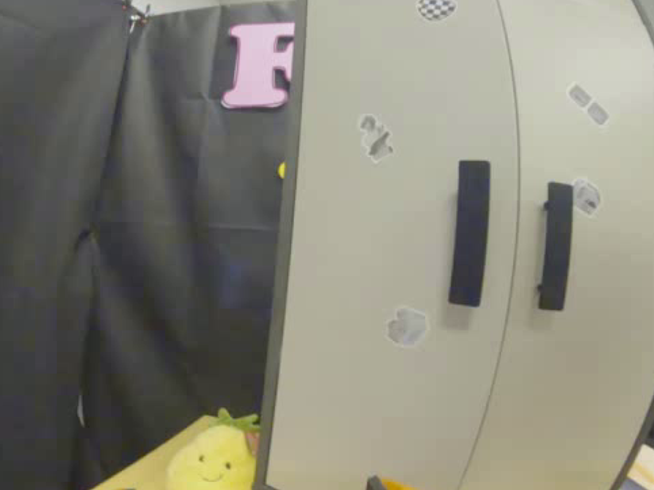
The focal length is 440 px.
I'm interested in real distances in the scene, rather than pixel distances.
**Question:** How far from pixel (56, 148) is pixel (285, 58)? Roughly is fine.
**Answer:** around 66 cm

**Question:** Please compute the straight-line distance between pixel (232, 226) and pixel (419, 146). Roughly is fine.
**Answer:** around 69 cm

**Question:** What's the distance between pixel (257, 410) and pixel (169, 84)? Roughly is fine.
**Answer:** around 108 cm

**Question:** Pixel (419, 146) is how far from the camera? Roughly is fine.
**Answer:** around 49 cm

